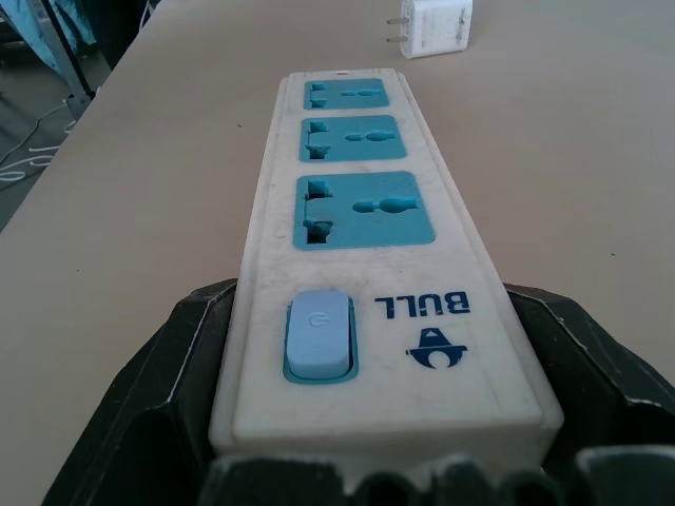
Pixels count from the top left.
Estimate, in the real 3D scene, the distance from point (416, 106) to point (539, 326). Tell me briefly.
Going straight from point (416, 106) to point (539, 326) covers 11 centimetres.

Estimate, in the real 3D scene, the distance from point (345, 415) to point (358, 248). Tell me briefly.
Going straight from point (345, 415) to point (358, 248) covers 4 centimetres.

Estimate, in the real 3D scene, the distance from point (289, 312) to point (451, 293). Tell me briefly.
Going straight from point (289, 312) to point (451, 293) covers 3 centimetres.

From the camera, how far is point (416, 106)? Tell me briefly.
The camera sees point (416, 106) at a depth of 16 centimetres.

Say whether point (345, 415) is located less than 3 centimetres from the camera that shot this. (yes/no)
No

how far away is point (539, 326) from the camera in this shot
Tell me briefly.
Point (539, 326) lies at roughly 7 centimetres from the camera.

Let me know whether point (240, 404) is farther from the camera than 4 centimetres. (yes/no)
Yes

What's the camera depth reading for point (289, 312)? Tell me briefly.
The camera is separated from point (289, 312) by 8 centimetres.

